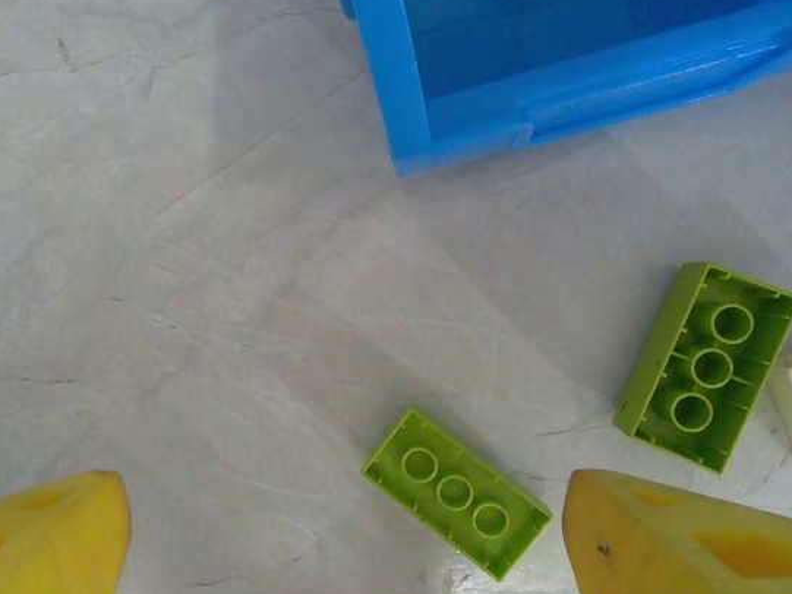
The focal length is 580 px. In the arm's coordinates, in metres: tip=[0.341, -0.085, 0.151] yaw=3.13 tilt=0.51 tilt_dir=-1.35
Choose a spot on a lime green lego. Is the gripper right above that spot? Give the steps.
Lime green lego: pixel (723, 321)
Where the gripper would land: (385, 390)
Gap right in the image ~ 0.117 m
Gap up in the image ~ 0.026 m
Image right, in the arm's axes = (cos(yaw), sin(yaw)) = (cos(3.13), sin(3.13)) = (-1.000, 0.012)
Image up, in the arm's axes = (-sin(yaw), cos(yaw)) = (-0.012, -1.000)
Move = gap right * image right + gap up * image up = 0.117 * (-1.000, 0.012) + 0.026 * (-0.012, -1.000) = (-0.117, -0.025) m
New position = tip + move = (0.341, -0.085) + (-0.117, -0.025) = (0.224, -0.110) m
Distance to move = sqrt((-0.117)**2 + (-0.025)**2) = 0.120 m
Lined up (within 0.02 m)? 0.120 >= 0.02, so no
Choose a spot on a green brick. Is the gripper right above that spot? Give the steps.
Green brick: pixel (489, 518)
Where the gripper would land: (385, 390)
Gap right in the image ~ 0.039 m
Gap up in the image ~ -0.046 m
Image right, in the arm's axes = (cos(yaw), sin(yaw)) = (cos(3.13), sin(3.13)) = (-1.000, 0.012)
Image up, in the arm's axes = (-sin(yaw), cos(yaw)) = (-0.012, -1.000)
Move = gap right * image right + gap up * image up = 0.039 * (-1.000, 0.012) + (-0.046) * (-0.012, -1.000) = (-0.038, 0.046) m
New position = tip + move = (0.341, -0.085) + (-0.038, 0.046) = (0.303, -0.039) m
Distance to move = sqrt((-0.038)**2 + 0.046**2) = 0.060 m
Lined up (within 0.02 m)? 0.060 >= 0.02, so no
